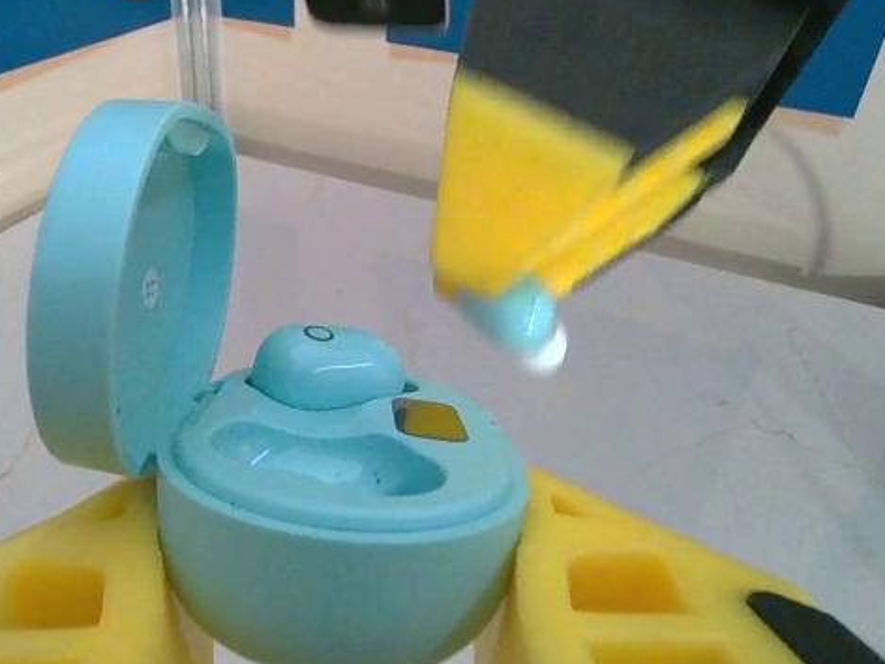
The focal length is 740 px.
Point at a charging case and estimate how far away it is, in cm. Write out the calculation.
Pixel: (342, 499)
Edges: (49, 196), (461, 647)
Apparent size = sqrt((461 - 49)^2 + (647 - 196)^2) = 611 px
Physical size: about 5.6 cm
Depth = focal length * physical size / apparent size = 740 * 5.6 / 611 = 6.8 cm
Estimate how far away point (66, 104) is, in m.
0.722
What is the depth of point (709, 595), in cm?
6.2
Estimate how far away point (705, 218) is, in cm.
67.5
